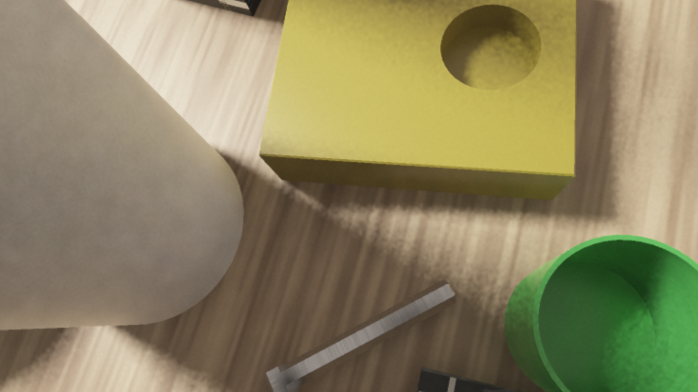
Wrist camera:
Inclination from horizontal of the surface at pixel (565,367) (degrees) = 0°
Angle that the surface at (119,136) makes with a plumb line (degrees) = 2°
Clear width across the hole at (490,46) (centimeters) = 3.0 cm
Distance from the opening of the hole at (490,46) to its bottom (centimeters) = 1.0 cm
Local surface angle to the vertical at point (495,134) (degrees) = 90°
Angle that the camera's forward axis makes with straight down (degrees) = 20°
